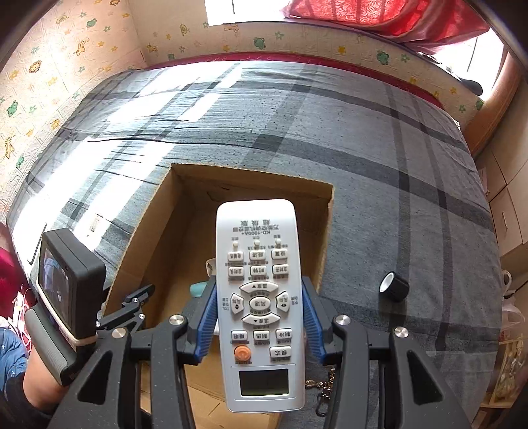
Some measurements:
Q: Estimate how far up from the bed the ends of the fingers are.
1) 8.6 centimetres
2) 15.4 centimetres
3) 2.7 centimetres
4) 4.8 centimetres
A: 2) 15.4 centimetres
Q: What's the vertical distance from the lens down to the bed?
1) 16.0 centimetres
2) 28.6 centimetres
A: 2) 28.6 centimetres
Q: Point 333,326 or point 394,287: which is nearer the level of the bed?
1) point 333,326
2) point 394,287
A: 2) point 394,287
